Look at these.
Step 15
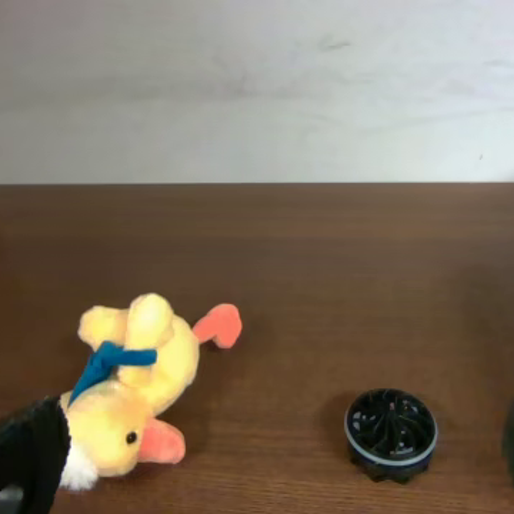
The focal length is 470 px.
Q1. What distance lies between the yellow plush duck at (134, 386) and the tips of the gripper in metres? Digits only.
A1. 0.200

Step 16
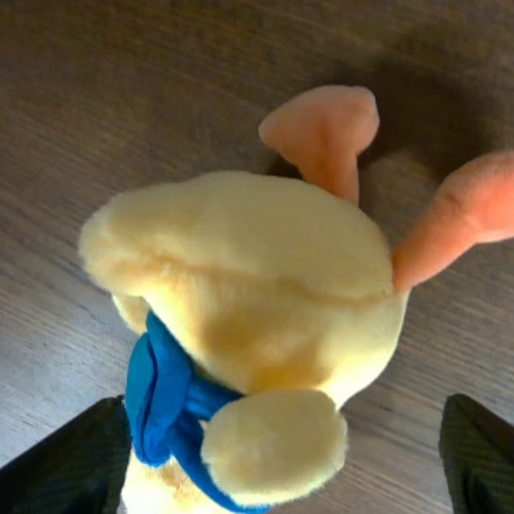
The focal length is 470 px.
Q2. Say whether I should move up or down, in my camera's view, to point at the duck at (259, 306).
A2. up

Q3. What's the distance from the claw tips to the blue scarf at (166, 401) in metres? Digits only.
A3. 0.032

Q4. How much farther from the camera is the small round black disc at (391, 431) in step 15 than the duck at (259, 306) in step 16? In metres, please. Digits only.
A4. 0.162

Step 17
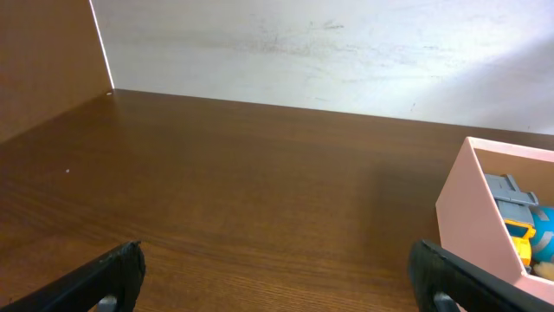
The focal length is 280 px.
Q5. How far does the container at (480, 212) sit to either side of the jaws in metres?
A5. right 0.176

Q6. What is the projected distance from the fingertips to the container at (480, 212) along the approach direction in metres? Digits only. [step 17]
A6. 0.126

